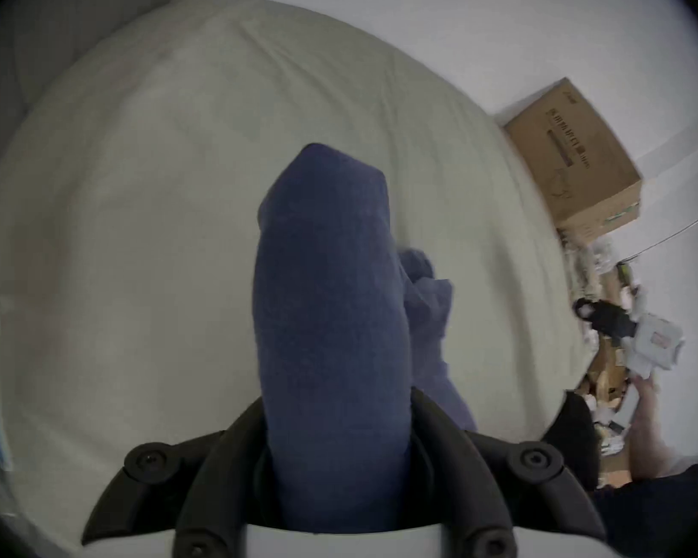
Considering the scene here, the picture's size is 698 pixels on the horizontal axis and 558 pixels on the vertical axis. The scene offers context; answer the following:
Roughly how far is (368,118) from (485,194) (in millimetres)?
286

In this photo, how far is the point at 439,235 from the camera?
29.7 centimetres

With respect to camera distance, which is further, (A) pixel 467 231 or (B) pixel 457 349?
(A) pixel 467 231

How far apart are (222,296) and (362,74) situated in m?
0.472

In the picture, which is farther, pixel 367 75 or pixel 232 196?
pixel 367 75

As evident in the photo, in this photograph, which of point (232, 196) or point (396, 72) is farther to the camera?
point (396, 72)

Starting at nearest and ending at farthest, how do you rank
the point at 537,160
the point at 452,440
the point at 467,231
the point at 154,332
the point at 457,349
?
the point at 452,440 < the point at 154,332 < the point at 457,349 < the point at 467,231 < the point at 537,160

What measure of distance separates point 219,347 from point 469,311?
0.277 m

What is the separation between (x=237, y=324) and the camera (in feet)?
0.522

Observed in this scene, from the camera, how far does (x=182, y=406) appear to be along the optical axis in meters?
0.123

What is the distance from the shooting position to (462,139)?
1.577 feet

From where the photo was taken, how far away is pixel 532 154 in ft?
2.702

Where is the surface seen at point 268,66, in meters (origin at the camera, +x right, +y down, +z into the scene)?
(-0.116, -0.311, 0.250)

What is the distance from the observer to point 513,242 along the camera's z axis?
1.413ft

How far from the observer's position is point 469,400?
244mm

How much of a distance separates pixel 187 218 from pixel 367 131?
25.9cm

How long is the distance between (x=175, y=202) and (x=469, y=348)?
0.338m

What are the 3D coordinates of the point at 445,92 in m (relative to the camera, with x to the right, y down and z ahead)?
(0.324, -0.606, 0.599)

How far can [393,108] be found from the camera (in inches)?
14.15

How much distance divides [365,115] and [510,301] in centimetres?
37.7

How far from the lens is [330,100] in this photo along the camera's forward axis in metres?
0.282

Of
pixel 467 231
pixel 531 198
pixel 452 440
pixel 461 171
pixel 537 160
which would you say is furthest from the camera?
pixel 537 160

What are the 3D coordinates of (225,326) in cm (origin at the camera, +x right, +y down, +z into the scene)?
(-8.6, 3.4, 15.4)
